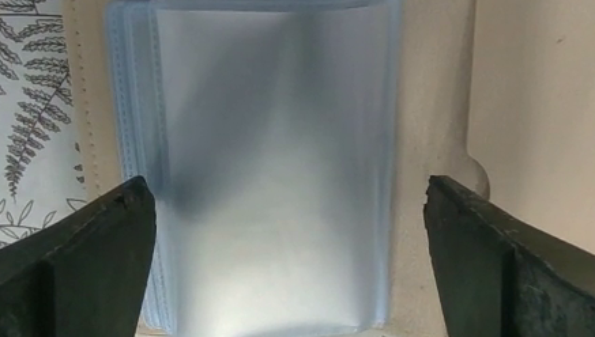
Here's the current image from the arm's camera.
camera distance difference the surface at (155,182) vs the surface at (507,321) ... 50 millimetres
the surface at (214,286) camera range ... 156 millimetres
lens-to-surface at (97,14) distance ... 146 millimetres
the surface at (377,211) depth (from camera) ... 155 millimetres
the surface at (339,133) depth (from camera) ... 142 millimetres
